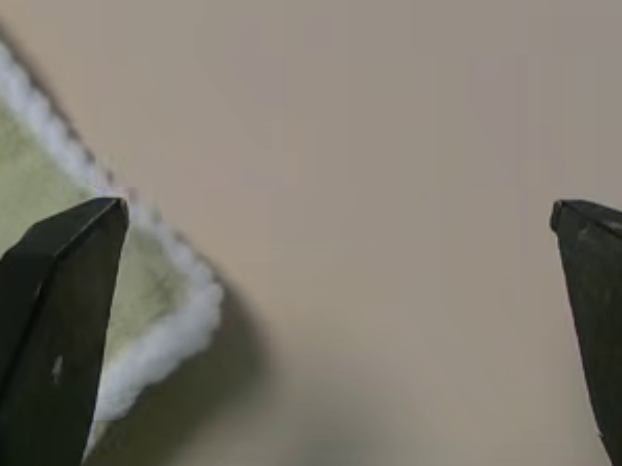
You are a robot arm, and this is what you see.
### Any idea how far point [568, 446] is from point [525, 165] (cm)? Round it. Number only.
7

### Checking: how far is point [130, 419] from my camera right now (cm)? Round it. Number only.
17

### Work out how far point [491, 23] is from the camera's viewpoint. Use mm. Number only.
223

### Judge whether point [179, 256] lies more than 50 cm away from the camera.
no

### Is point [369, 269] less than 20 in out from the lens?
yes

